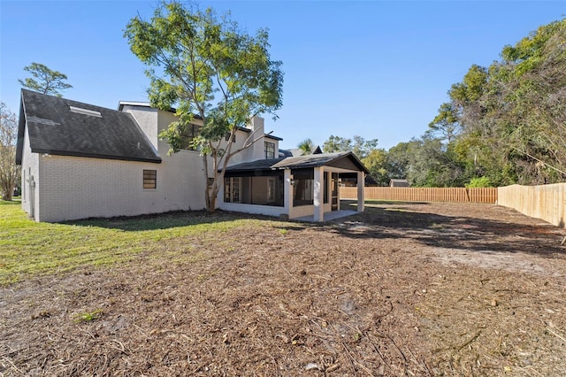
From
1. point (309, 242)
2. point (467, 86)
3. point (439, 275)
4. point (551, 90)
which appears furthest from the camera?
point (467, 86)

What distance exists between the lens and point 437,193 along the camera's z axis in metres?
25.8

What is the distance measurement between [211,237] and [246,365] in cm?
569

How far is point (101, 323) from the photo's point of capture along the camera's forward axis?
114 inches

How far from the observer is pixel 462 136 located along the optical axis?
2541 cm

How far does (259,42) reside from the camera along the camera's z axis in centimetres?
1143

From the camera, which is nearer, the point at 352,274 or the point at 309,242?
the point at 352,274

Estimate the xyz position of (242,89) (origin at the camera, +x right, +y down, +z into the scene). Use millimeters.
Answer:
(-1953, -4786, 12453)

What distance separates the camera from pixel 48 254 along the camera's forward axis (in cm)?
560

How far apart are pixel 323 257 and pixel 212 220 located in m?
6.49

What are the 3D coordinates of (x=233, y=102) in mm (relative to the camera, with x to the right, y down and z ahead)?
(-2459, -4243, 12625)

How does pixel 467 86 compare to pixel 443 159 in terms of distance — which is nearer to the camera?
pixel 467 86

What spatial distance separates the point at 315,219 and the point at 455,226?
18.6 ft

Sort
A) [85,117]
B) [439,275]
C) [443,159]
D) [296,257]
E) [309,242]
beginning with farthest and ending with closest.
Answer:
[443,159] > [85,117] > [309,242] > [296,257] > [439,275]

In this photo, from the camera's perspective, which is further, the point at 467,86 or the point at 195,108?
the point at 467,86

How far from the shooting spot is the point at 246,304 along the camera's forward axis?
3.38m

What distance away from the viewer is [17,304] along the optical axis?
329cm

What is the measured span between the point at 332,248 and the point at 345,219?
5759mm

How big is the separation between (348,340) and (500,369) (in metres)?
1.28

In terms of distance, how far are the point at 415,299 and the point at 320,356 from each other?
194 cm

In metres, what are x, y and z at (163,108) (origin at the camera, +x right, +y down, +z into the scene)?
(-5.80, -3.87, 12.42)

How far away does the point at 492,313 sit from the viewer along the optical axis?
3205 millimetres

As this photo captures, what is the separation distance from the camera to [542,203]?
12133 mm
